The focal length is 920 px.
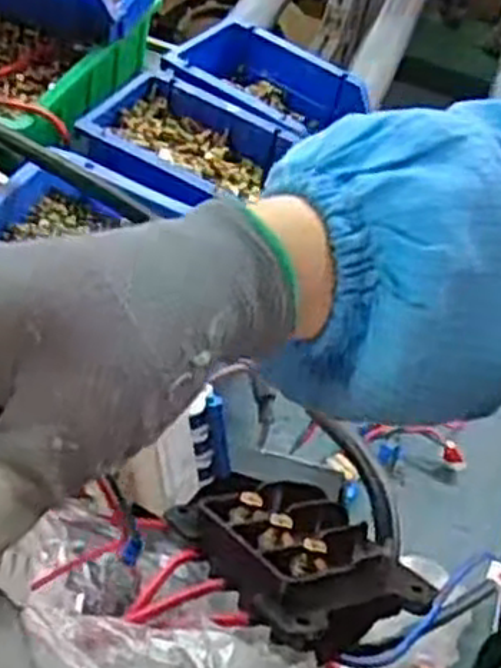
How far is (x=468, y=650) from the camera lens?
20.64 inches

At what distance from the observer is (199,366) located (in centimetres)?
25.9

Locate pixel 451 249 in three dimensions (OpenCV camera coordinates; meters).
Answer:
(0.063, -0.027, 0.290)

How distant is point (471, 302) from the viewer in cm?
30.7

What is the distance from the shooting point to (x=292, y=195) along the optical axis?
30.0 centimetres

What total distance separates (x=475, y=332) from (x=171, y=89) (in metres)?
0.452

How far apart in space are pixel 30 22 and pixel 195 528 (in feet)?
1.584

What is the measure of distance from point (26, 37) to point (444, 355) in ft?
1.836

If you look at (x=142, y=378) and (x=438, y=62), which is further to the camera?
(x=438, y=62)

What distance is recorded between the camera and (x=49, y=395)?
23.7 cm

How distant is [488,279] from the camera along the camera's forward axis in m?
0.307

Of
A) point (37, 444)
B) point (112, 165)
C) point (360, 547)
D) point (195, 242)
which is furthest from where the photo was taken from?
point (112, 165)

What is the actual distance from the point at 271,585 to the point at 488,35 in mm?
2189

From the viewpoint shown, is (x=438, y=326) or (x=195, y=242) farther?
(x=438, y=326)

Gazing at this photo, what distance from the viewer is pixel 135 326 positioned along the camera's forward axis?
9.76 inches

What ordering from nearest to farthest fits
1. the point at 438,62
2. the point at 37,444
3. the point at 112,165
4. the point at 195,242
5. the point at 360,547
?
1. the point at 37,444
2. the point at 195,242
3. the point at 360,547
4. the point at 112,165
5. the point at 438,62

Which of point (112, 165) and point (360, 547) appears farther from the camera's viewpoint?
point (112, 165)

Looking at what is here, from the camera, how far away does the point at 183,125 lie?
0.700 meters

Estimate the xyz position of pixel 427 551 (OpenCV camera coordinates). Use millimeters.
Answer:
(102, 122, 574)

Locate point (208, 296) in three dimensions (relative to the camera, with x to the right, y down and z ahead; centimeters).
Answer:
(-1.2, -1.1, 26.4)

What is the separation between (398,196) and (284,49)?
0.508 meters

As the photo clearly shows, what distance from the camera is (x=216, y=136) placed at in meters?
0.696
